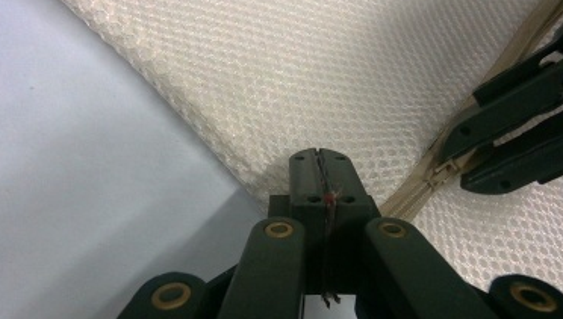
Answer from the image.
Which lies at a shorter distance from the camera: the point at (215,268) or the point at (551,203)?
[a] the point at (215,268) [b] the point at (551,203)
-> [a]
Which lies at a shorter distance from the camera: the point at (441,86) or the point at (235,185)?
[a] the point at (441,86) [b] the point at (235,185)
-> [b]
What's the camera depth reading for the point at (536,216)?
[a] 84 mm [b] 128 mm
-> [b]
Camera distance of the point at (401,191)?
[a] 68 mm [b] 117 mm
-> [b]
